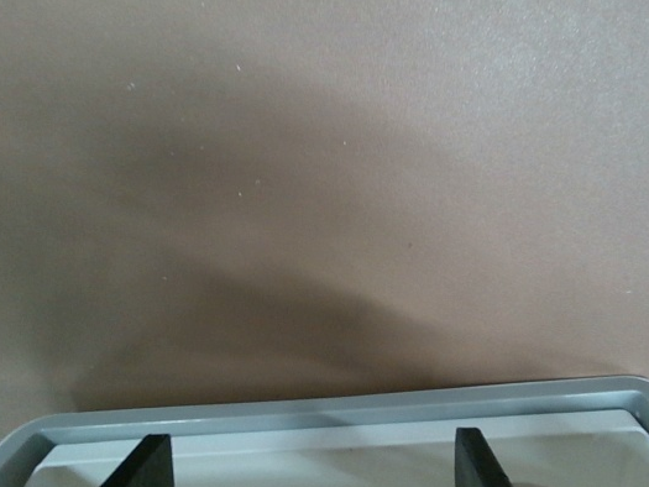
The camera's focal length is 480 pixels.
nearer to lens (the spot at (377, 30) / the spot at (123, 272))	The spot at (377, 30)
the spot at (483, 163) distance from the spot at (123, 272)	15 cm
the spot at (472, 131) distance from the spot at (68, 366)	20 cm
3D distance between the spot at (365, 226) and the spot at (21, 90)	14 cm
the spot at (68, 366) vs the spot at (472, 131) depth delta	5 cm
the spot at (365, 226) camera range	19 cm
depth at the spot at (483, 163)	17 cm
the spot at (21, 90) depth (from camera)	18 cm
